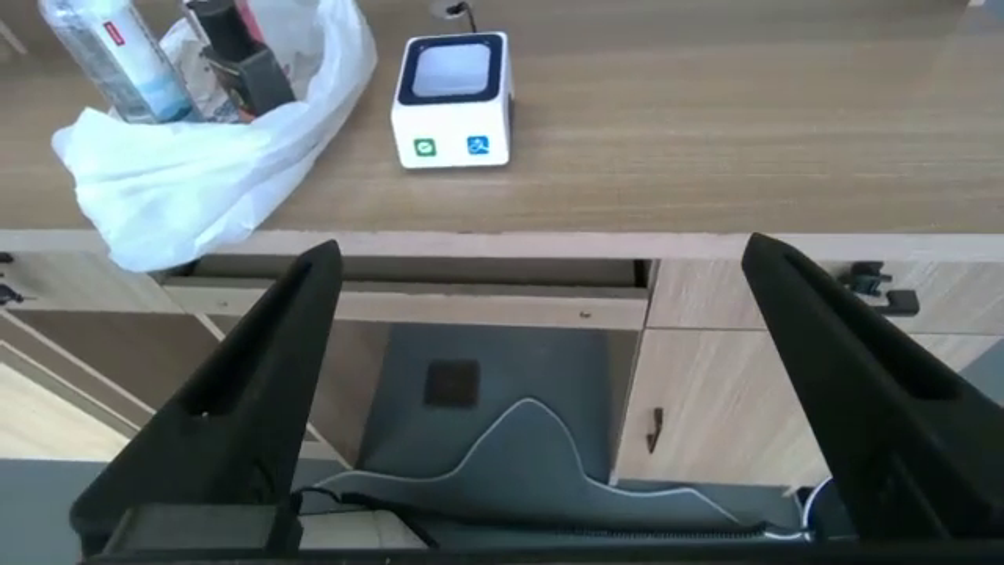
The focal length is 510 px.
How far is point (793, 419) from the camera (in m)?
0.689
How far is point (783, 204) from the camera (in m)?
0.409
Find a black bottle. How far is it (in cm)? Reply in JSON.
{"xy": [253, 79], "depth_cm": 41.7}
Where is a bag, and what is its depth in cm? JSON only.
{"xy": [182, 182], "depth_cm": 38.2}
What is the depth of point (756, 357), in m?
0.573
